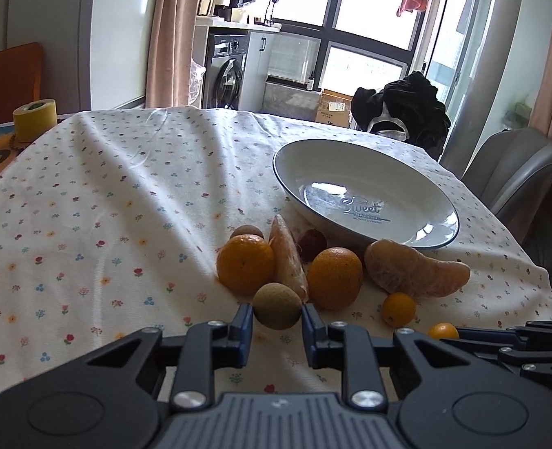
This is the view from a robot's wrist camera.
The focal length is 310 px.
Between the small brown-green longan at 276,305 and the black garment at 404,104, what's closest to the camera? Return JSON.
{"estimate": "small brown-green longan"}
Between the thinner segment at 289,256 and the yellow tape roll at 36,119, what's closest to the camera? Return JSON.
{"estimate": "thinner segment"}
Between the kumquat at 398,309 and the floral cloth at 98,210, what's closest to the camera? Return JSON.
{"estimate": "kumquat"}
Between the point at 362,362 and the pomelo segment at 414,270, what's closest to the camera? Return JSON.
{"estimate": "point at 362,362"}
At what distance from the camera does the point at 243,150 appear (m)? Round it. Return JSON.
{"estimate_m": 0.39}
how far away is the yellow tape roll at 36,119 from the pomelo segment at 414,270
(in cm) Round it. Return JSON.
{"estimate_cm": 53}
